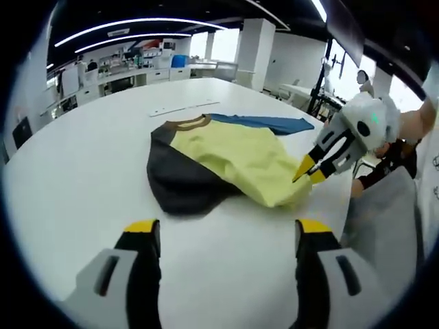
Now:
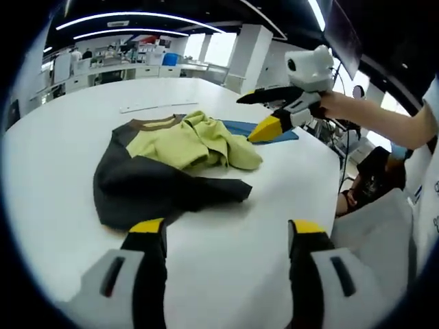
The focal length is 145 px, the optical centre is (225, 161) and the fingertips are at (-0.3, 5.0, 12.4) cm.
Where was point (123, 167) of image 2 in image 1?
[172, 162]
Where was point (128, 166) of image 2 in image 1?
[176, 161]
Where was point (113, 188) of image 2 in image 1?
[168, 181]
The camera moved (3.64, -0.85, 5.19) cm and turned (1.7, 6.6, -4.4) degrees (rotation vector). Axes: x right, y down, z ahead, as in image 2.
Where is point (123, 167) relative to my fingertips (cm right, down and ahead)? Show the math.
Same point in image 1: (172, 162)
Lens distortion: too large to triangulate
Depth by eye ≈ 16.1 cm
Right of the camera ≈ -14.0 cm
Down from the camera ≈ 0.8 cm
From the fingertips = (right, down, depth) - fingertips = (-14.0, 0.8, 16.1) - (-0.3, 5.0, 12.4) = (-13.7, -4.2, 3.7) cm
Is that point where the fingertips would close? no
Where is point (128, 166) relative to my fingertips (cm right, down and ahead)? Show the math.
Same point in image 1: (176, 161)
Lens distortion: too large to triangulate
Depth by eye ≈ 16.2 cm
Right of the camera ≈ -13.0 cm
Down from the camera ≈ 0.6 cm
From the fingertips = (right, down, depth) - fingertips = (-13.0, 0.6, 16.2) - (-0.3, 5.0, 12.4) = (-12.7, -4.4, 3.8) cm
Is that point where the fingertips would close? no
